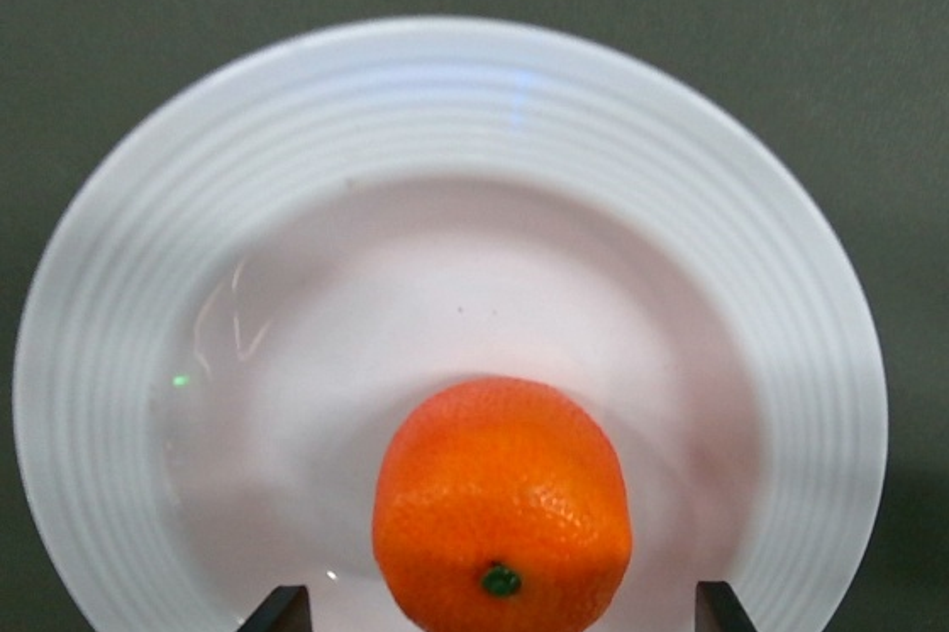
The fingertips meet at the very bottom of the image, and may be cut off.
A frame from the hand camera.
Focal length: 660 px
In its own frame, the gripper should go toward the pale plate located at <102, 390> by 0.10 m left and 0.06 m up.
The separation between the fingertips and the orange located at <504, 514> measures 0.04 m.
